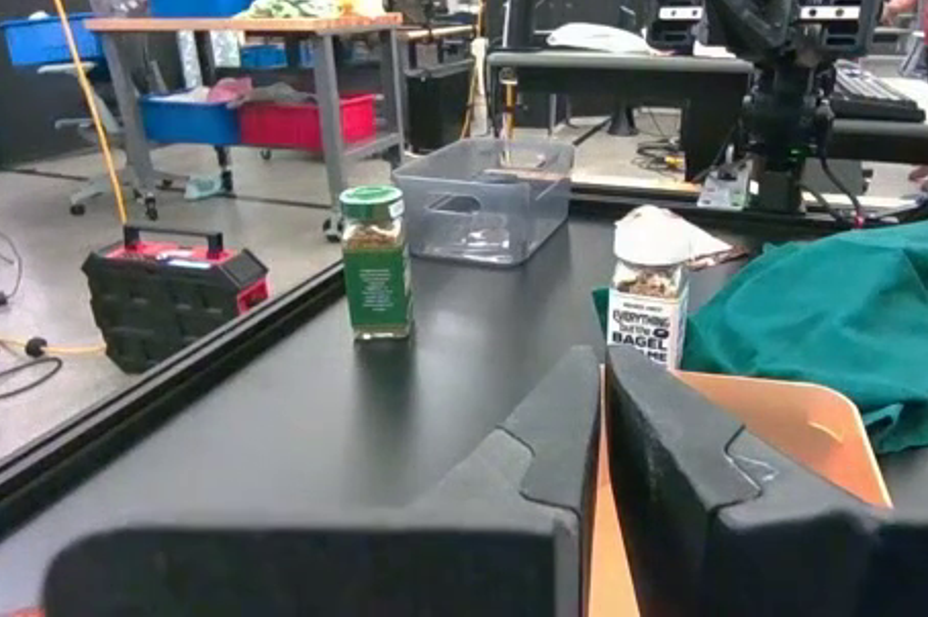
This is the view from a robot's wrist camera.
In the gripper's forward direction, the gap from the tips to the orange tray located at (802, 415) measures 16.6 centimetres.
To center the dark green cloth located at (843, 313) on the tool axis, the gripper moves 18.7 centimetres right and 12.8 centimetres down.
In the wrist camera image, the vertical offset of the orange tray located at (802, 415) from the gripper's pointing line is 11.9 centimetres down.
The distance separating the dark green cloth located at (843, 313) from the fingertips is 37.4 centimetres.
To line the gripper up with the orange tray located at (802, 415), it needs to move 11.0 centimetres right.
